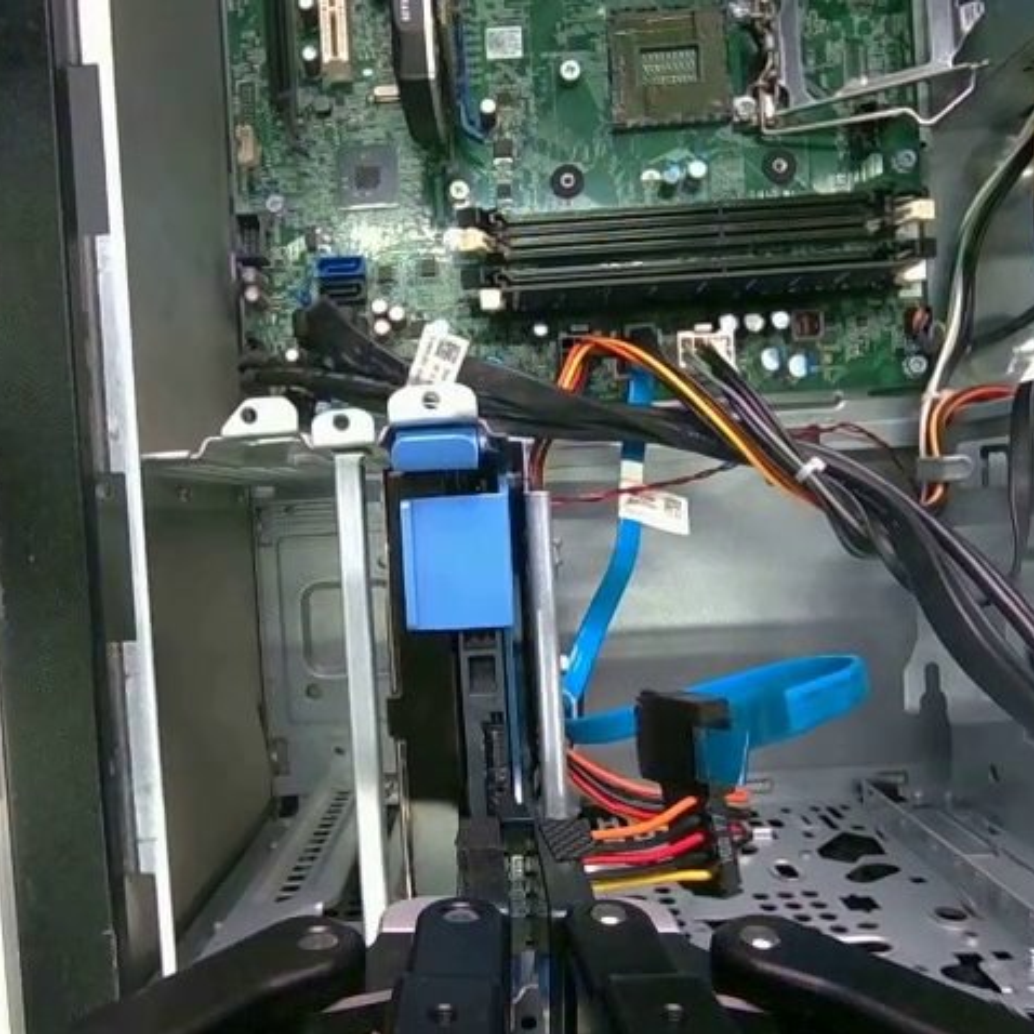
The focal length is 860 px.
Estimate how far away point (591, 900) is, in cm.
12.5
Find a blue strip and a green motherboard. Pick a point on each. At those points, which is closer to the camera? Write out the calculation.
Blue strip: at (615, 578), depth ≈ 25.6 cm
Green motherboard: at (591, 109), depth ≈ 30.5 cm
Compare the depths: 25.6 < 30.5
Closer to the camera: blue strip
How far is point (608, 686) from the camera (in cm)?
32.7
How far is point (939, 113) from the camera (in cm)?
28.8
